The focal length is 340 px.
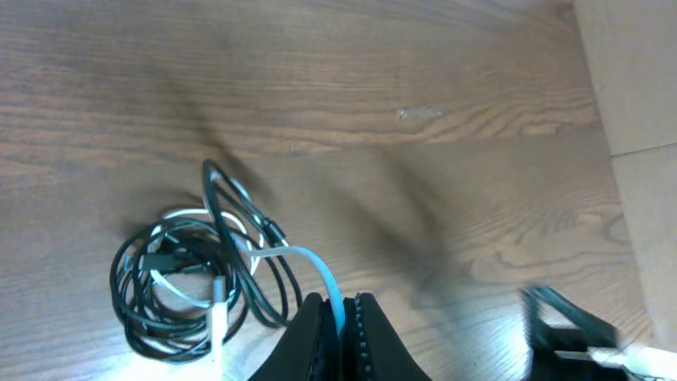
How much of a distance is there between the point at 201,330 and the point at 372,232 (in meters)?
0.222

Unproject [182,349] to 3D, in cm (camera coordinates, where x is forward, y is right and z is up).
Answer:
(31.9, -14.9, -14.9)

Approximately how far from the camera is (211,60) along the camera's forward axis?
37.8cm

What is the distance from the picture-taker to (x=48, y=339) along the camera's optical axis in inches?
11.18

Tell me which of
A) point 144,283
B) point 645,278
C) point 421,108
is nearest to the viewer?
point 144,283

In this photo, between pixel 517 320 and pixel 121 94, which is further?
pixel 517 320

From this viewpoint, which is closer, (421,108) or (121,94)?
(121,94)

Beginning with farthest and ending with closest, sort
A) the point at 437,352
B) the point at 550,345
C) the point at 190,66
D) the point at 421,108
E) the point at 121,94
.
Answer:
the point at 421,108 > the point at 437,352 > the point at 190,66 > the point at 121,94 > the point at 550,345

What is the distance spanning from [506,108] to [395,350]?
623mm

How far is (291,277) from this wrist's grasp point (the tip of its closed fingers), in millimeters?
296

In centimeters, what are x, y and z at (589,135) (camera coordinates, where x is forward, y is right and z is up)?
(70.1, 51.2, 11.3)

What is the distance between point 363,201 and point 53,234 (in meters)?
0.314

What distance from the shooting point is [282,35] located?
16.64 inches

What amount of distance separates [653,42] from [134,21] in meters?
0.866

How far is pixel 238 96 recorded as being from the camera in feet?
1.268

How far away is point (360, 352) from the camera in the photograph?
0.226 feet

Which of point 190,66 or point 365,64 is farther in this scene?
point 365,64

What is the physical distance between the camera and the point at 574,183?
65.4 centimetres

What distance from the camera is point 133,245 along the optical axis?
1.038 feet

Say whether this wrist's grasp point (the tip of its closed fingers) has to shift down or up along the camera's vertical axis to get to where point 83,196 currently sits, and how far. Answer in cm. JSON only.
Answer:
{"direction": "up", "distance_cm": 2.9}

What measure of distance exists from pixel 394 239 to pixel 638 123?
0.608m

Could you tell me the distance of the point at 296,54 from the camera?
0.427m

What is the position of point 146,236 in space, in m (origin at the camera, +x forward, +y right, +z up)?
(0.317, -0.181, -0.042)

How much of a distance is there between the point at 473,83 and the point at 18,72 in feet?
1.881

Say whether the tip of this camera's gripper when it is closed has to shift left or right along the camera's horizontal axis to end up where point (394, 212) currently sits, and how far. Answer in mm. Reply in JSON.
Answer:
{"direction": "right", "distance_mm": 71}

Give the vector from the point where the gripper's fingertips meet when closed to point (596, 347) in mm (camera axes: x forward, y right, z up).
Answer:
(164, 195, -86)

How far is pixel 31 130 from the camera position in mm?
299
